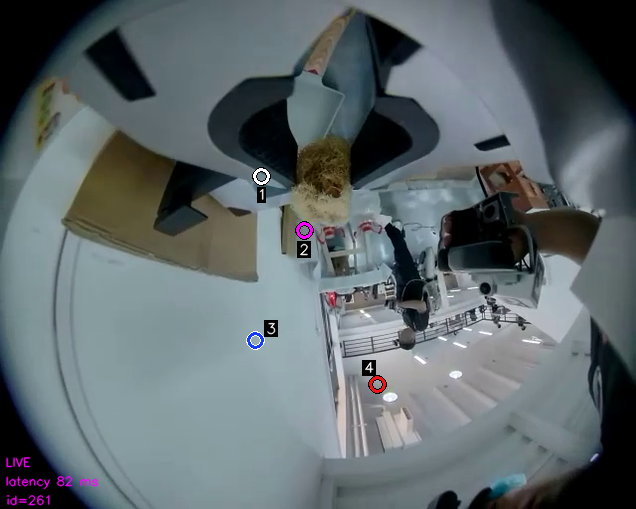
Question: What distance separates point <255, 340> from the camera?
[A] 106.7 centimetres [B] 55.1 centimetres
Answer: [B]

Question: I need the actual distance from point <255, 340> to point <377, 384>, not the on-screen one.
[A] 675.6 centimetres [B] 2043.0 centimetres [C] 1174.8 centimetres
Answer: [A]

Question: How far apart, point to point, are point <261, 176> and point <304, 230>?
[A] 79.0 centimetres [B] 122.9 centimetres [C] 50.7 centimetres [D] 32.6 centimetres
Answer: [B]

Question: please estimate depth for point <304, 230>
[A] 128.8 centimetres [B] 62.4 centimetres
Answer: [A]

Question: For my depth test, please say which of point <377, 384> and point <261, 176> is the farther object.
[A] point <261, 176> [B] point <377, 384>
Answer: [B]

